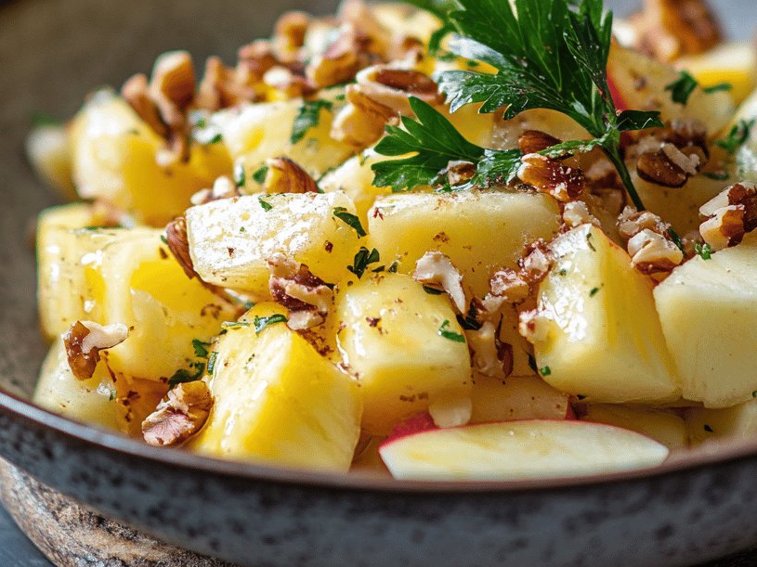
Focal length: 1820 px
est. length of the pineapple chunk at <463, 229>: 3 cm
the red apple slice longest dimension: 4 cm
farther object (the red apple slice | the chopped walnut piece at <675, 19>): the chopped walnut piece
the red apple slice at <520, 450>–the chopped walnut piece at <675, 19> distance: 14 cm
